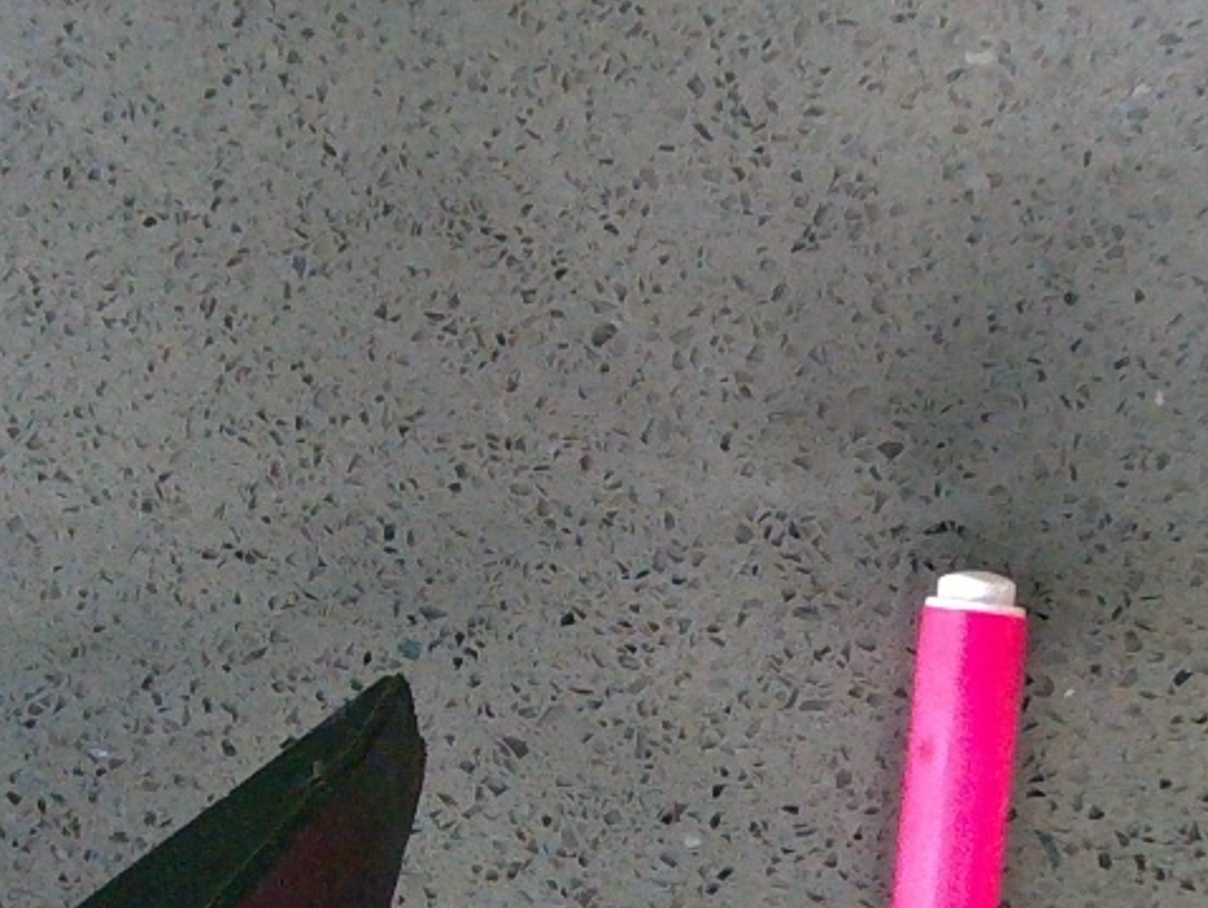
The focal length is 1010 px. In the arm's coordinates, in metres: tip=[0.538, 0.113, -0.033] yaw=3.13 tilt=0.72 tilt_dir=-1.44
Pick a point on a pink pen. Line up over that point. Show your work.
Pink pen: at (959, 853)
Spot straight below the gripper: (827, 698)
Error right in the image ≈ 0.019 m
Error up in the image ≈ -0.022 m
Image right, in the arm's axes = (cos(yaw), sin(yaw)) = (cos(3.13), sin(3.13)) = (-1.000, 0.012)
Image up, in the arm's axes = (-sin(yaw), cos(yaw)) = (-0.012, -1.000)
Move = error right * image right + error up * image up = 0.019 * (-1.000, 0.012) + (-0.022) * (-0.012, -1.000) = (-0.019, 0.022) m
Goal = tip + move = (0.538, 0.113) + (-0.019, 0.022) = (0.519, 0.135) m
Distance to move = sqrt((-0.019)^2 + 0.022^2) = 0.029 m
Already lined up (within 0.02 m)? 0.029 >= 0.02, so no
